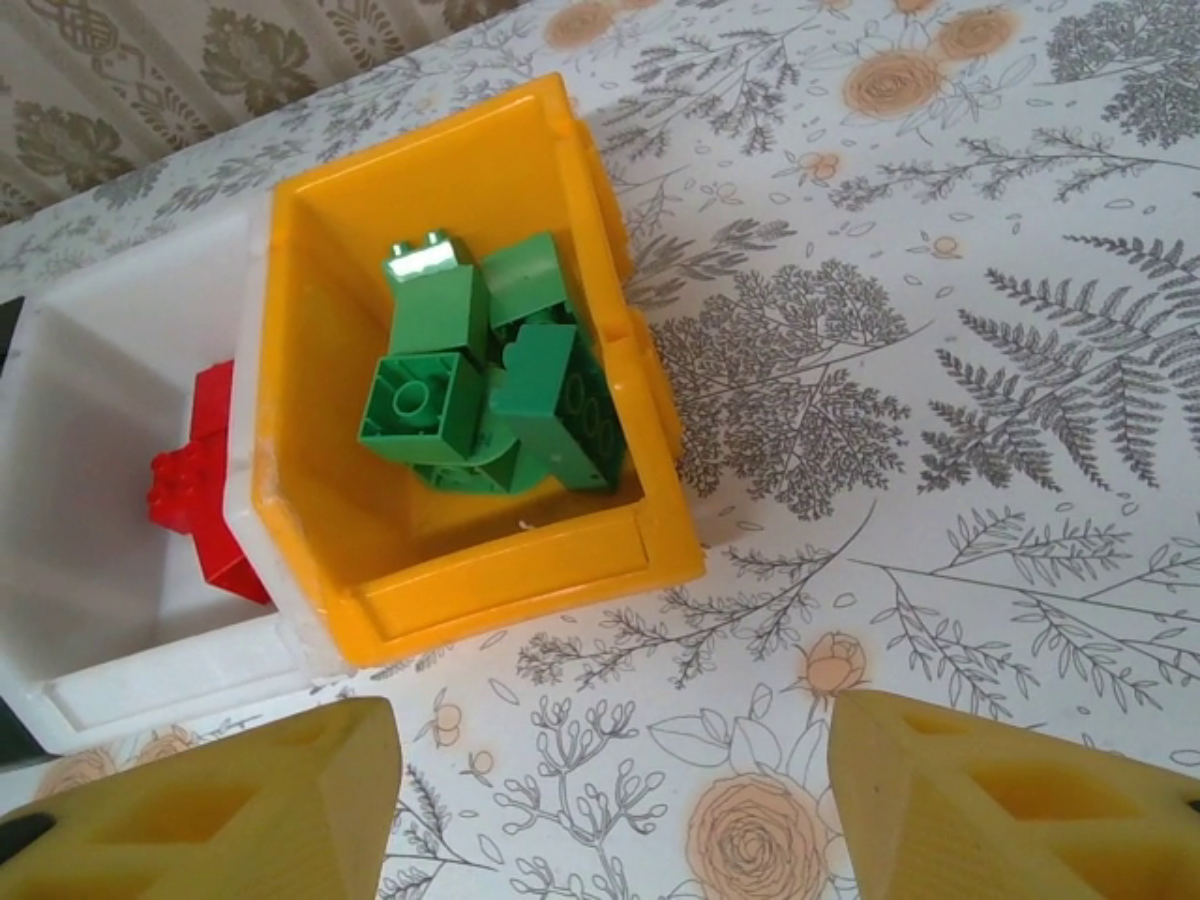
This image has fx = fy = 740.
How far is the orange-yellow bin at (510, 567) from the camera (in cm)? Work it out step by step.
True size ≈ 12.3 cm
Opposite edges: (256, 431), (642, 321)
Size in pixels = √((642 − 256)² + (431 − 321)²) = 401 px
Depth = focal length × true size ÷ size in pixels = 740 × 12.3 ÷ 401 = 22.7 cm
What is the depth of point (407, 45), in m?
0.452
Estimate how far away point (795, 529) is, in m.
0.243
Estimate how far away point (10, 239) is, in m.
0.489
